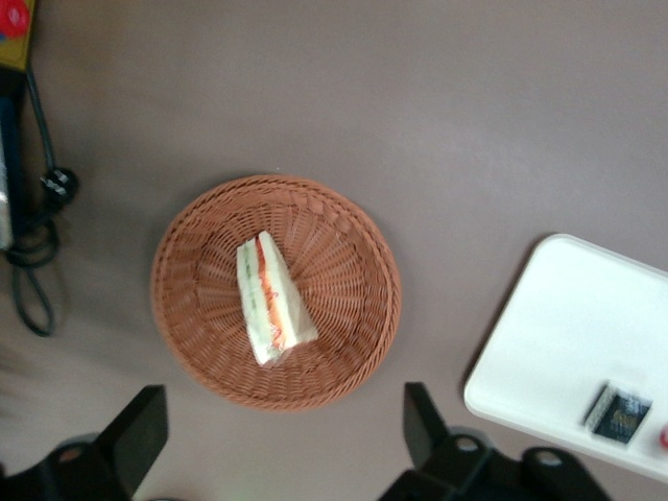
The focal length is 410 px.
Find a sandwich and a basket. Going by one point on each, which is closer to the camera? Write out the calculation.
Sandwich: at (271, 301), depth ≈ 43.6 cm
Basket: at (189, 313), depth ≈ 51.5 cm
Comparison: 43.6 < 51.5
Closer to the camera: sandwich
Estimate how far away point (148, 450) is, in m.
0.129
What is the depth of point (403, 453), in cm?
58.5
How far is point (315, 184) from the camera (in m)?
0.446
